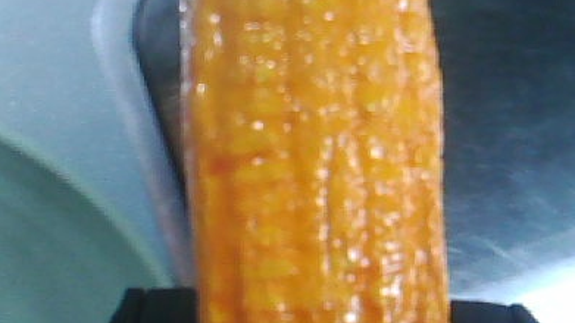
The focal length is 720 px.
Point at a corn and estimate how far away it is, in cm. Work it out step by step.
Location: (321, 245)
Edge pixels: (193, 221), (441, 209)
Size in the image = √((441 − 193)² + (221 − 209)²) = 248 px
True size ≈ 3.3 cm
Depth = focal length × true size ÷ size in the image = 720 × 3.3 ÷ 248 = 9.6 cm
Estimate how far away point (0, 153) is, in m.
0.16
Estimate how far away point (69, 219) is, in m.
0.17
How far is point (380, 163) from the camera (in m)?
0.09
